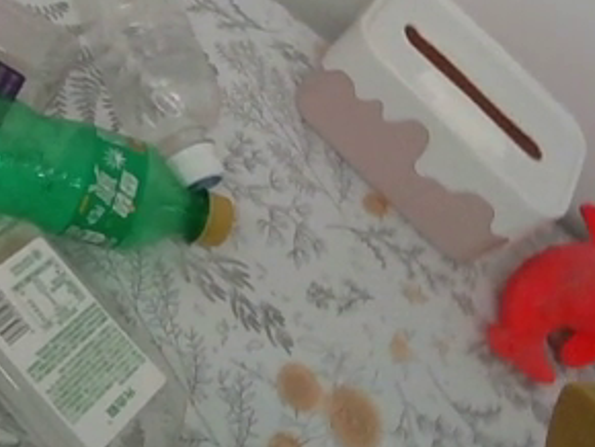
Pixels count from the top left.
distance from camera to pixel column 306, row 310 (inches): 20.3
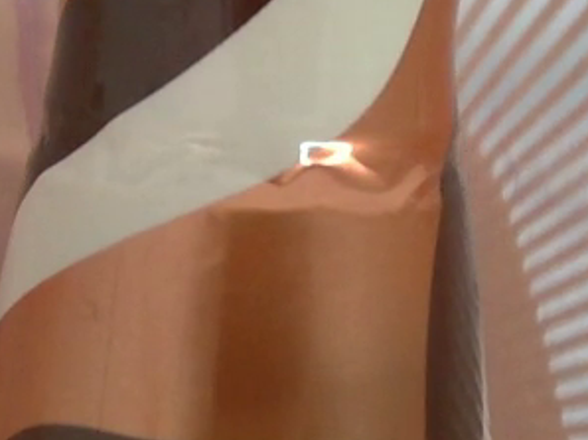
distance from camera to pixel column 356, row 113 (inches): 2.6
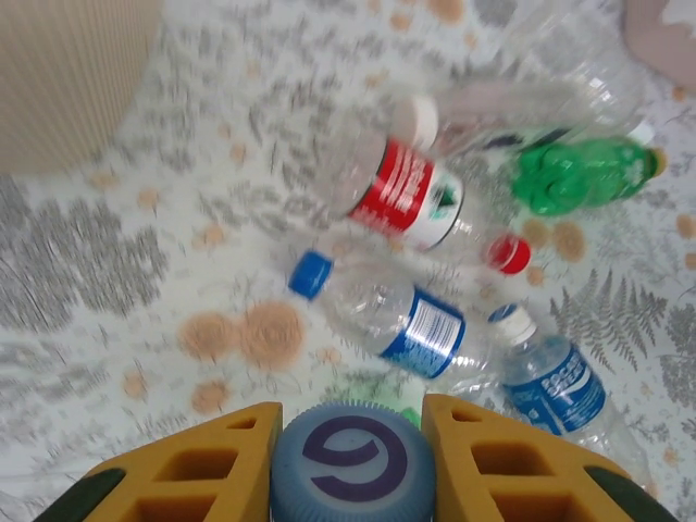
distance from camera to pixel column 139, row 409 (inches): 10.2
